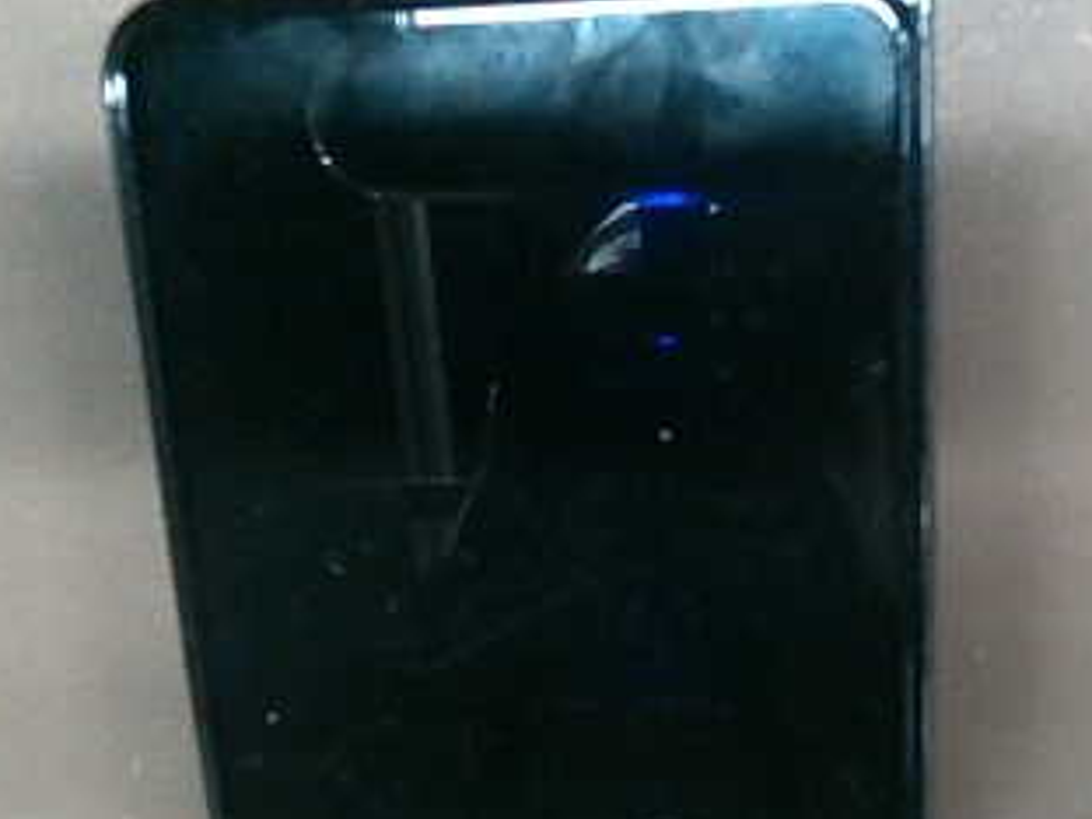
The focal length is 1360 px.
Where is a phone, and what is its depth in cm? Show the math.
Location: (530, 271)
Edge pixels: (183, 621), (922, 621)
Size in pixels = 922 − 183 = 739 px
Actual size ≈ 6.5 cm
Distance from the camera = focal length × actual size ÷ size in pixels = 1360 × 6.5 ÷ 739 = 12.0 cm
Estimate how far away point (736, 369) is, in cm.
11.2
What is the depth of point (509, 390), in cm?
11.3
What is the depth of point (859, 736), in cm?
12.0
